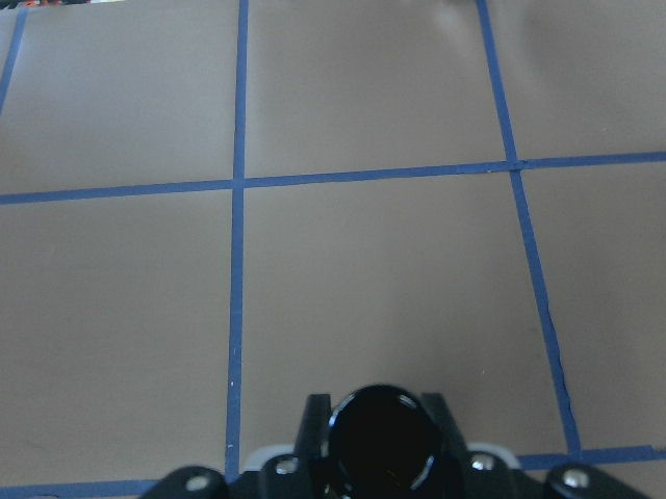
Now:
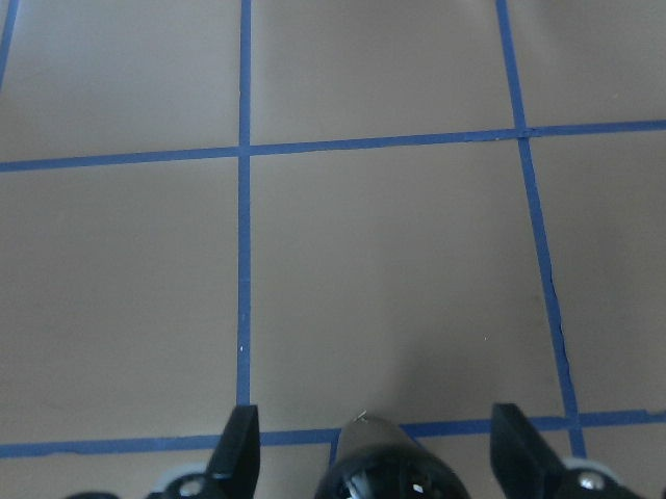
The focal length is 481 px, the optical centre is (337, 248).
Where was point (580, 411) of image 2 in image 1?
[583, 447]
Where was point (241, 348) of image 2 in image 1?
[232, 384]
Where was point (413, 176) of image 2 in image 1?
[407, 208]
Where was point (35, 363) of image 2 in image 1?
[18, 400]
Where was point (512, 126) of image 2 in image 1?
[503, 158]
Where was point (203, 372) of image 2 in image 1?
[192, 409]
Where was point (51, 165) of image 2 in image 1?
[44, 198]
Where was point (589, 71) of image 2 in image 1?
[577, 106]
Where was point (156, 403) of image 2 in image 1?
[142, 442]
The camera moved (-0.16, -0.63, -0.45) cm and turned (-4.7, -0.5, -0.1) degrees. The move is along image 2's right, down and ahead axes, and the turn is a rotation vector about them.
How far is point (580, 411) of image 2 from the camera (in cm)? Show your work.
In image 1: (583, 447)
Lens distortion: small
Corrected for the turn = (583, 447) rotated by (4.7, 0.5, 0.1) degrees = (581, 403)
Parallax in y = 403 − 411 = -8 px, too small to triangulate
Depth by eye ≈ 35.3 cm
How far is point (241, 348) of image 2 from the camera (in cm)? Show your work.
In image 1: (232, 384)
Lens distortion: small
Corrected for the turn = (232, 384) rotated by (4.7, 0.5, 0.1) degrees = (238, 342)
Parallax in y = 342 − 348 = -6 px, too small to triangulate
Depth by eye ≈ 37.6 cm
